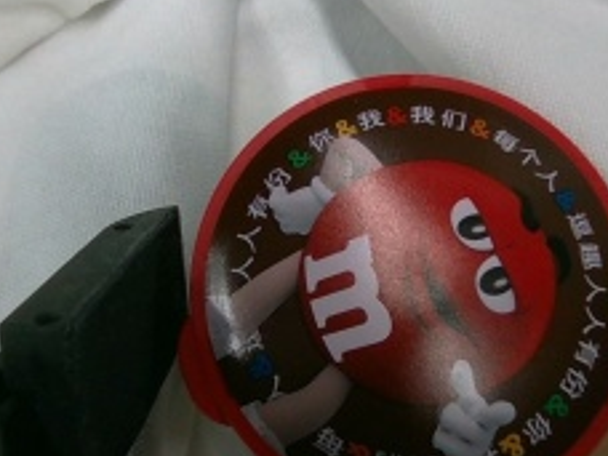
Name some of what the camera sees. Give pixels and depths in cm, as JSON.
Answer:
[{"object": "red-lidded brown candy jar", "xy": [414, 294], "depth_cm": 7.8}]

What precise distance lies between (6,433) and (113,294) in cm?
1.8

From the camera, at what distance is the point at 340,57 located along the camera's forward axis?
0.166 metres

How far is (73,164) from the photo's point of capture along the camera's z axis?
0.407 feet

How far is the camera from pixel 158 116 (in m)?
0.131

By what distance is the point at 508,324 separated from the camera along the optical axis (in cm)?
7.6

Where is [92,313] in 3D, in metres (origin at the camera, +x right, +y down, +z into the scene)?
(-0.023, 0.009, 0.067)

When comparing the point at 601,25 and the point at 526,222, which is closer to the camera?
the point at 526,222

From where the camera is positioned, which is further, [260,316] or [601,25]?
[601,25]

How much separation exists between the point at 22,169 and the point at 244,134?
5.6 centimetres

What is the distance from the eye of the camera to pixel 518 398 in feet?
0.245

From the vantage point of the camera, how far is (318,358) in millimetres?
77

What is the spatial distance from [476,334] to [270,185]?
0.035 m

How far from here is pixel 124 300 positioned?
74 millimetres

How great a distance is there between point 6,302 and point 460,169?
0.082 m

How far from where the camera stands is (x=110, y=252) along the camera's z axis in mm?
79

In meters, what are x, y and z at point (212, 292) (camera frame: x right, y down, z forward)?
(-0.012, 0.008, 0.076)

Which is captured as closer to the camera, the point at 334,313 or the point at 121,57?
the point at 334,313
